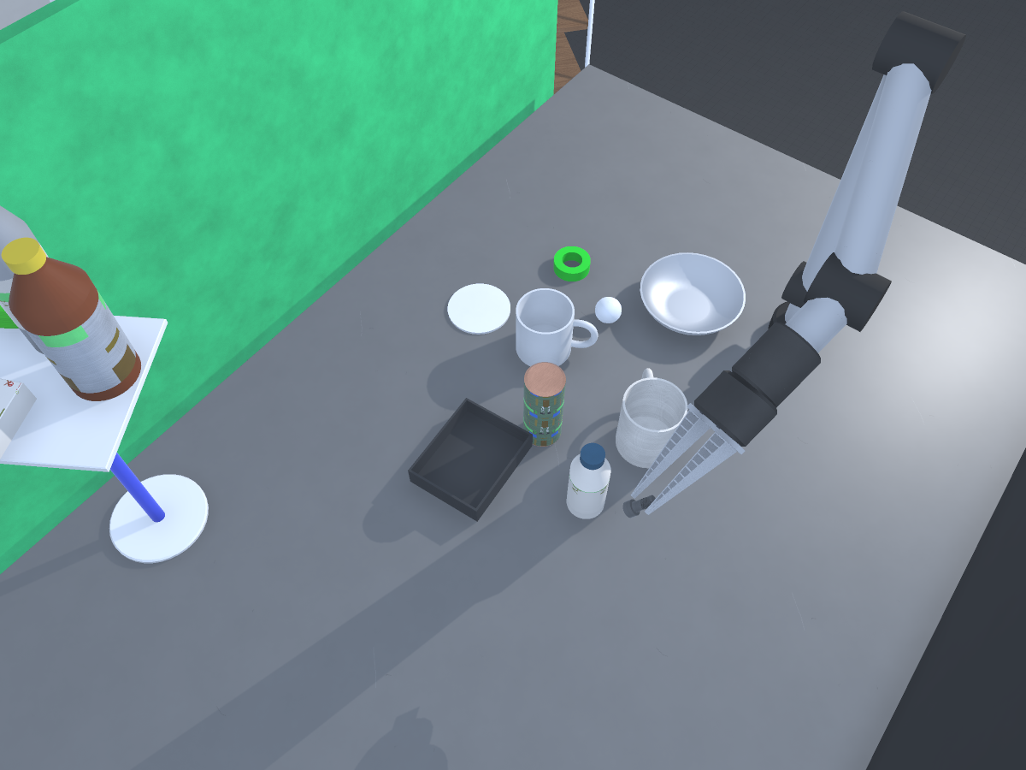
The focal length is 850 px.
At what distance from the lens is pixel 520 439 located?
3.843ft

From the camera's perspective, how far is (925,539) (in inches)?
43.08

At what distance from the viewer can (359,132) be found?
1.330m

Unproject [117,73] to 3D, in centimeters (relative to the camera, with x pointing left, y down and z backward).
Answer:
(43.8, -34.5, -94.2)

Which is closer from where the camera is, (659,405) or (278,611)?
(278,611)

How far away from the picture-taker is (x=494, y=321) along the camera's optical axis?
4.225ft

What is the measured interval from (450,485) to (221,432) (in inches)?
13.09

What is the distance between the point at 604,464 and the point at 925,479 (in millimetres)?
459

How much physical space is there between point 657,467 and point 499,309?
0.460m

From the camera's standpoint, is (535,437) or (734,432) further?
(535,437)

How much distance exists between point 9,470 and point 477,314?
668mm

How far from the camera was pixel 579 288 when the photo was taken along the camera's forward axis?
1.328 m

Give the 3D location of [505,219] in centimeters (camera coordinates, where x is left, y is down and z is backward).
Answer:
(1.2, -27.5, -141.2)

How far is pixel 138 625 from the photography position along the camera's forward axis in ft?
3.390

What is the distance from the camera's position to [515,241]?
4.541ft

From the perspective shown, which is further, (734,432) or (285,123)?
(285,123)

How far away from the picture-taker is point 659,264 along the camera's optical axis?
1.313 m
